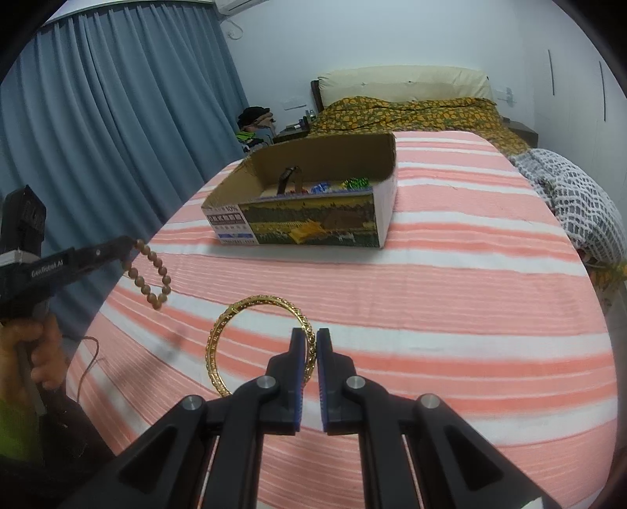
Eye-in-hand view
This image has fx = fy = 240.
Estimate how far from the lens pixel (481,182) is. 33.5 cm
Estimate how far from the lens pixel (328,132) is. 176.4 cm
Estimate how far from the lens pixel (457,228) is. 27.7 cm
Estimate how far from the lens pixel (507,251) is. 22.6 cm
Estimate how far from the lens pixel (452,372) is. 16.7 cm
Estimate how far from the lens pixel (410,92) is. 154.7 cm
